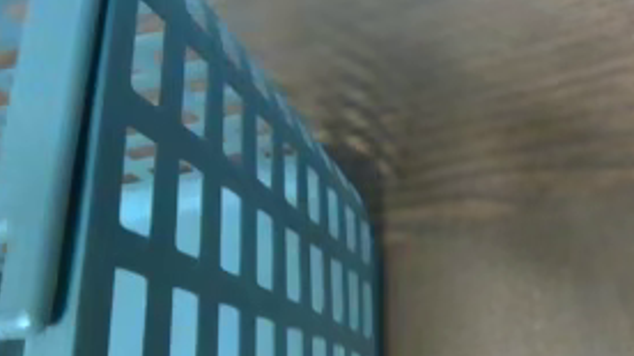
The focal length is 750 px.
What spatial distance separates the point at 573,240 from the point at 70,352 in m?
0.288

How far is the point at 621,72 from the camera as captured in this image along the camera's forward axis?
0.385 meters

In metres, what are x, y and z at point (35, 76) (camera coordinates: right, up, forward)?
(-0.052, 0.019, 0.149)

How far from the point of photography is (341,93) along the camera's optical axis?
0.461m

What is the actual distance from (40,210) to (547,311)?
0.931 ft

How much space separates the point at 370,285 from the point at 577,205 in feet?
0.376

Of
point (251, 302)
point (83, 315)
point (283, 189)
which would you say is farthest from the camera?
point (283, 189)

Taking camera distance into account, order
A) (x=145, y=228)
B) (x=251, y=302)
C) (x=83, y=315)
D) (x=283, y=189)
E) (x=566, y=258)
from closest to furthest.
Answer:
(x=83, y=315)
(x=145, y=228)
(x=251, y=302)
(x=283, y=189)
(x=566, y=258)

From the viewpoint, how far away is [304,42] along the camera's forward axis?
48.7 cm

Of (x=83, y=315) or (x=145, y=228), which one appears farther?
(x=145, y=228)

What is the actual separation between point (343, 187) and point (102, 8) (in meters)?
0.199

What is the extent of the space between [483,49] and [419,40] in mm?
41

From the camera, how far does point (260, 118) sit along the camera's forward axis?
26.7 centimetres

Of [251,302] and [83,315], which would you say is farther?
[251,302]

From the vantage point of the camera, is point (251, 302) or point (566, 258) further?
point (566, 258)

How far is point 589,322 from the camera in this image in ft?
1.147

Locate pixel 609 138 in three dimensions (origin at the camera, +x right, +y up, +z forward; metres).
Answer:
(0.153, 0.021, 0.376)

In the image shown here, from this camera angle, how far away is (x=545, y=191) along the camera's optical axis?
1.253ft

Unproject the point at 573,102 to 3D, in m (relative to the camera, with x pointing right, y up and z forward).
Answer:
(0.139, 0.041, 0.392)

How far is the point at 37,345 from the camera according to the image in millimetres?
137

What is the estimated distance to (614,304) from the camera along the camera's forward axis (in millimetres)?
347

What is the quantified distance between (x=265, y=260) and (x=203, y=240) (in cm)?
4.1

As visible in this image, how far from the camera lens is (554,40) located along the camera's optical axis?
1.343ft
